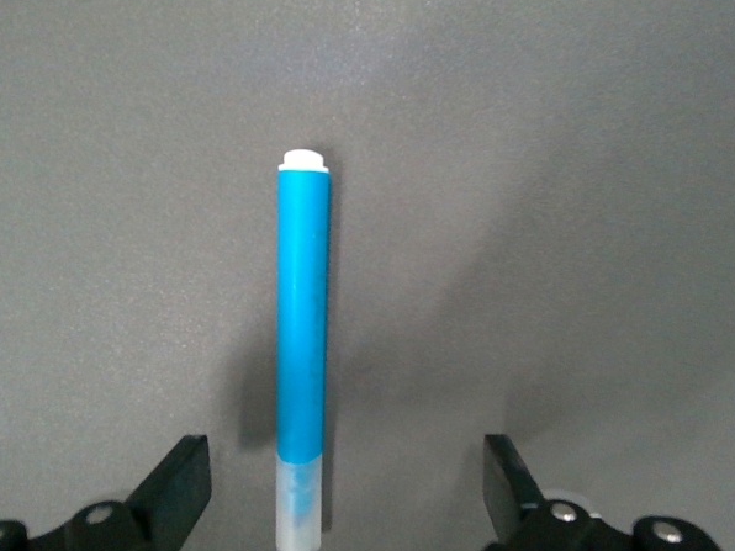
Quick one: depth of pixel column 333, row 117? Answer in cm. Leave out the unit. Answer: 15.2
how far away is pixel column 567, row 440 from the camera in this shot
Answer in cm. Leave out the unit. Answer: 16.6
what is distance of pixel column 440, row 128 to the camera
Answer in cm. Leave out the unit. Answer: 15.3
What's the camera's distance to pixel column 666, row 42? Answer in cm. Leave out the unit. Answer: 15.0
